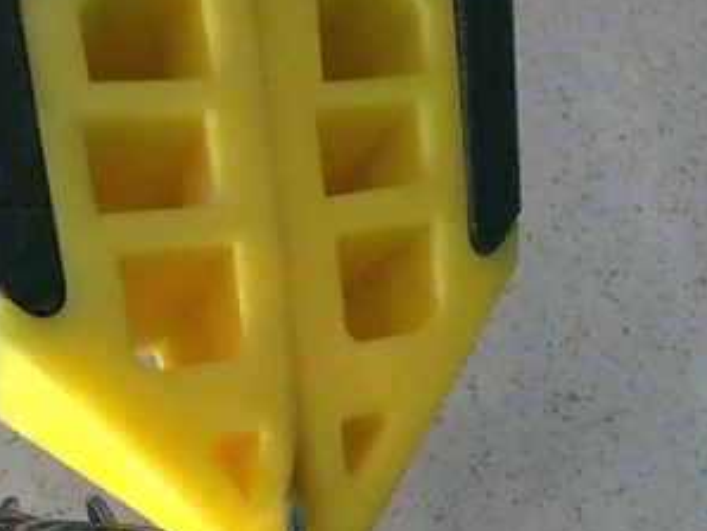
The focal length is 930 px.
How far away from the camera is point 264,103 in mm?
82

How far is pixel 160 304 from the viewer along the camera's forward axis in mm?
85

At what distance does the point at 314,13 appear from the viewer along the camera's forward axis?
85 millimetres

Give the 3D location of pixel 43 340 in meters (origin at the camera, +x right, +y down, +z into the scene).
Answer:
(-0.025, 0.006, 0.073)

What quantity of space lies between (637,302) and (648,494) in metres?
0.079

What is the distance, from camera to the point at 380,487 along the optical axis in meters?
0.088

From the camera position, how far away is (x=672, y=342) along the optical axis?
1.231 feet

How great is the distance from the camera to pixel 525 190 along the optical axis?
39.6 centimetres

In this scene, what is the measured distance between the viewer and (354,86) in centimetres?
8.7

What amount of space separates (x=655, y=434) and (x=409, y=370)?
11.36 inches

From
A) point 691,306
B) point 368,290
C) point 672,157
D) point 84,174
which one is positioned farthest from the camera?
point 672,157

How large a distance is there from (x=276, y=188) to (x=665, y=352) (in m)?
0.318

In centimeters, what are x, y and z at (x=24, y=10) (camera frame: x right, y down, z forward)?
(-2.6, -2.0, 7.3)

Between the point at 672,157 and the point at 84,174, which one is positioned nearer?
the point at 84,174

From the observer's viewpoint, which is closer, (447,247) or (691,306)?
(447,247)

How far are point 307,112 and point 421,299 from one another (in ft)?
0.070

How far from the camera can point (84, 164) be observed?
0.246 ft

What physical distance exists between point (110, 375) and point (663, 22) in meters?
0.441

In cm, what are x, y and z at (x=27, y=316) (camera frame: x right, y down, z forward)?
(-2.6, 0.4, 7.3)

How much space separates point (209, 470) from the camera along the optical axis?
0.080m

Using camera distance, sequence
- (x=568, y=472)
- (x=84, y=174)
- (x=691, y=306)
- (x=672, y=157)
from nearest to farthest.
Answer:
(x=84, y=174) < (x=568, y=472) < (x=691, y=306) < (x=672, y=157)

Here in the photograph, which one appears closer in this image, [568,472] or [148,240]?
[148,240]
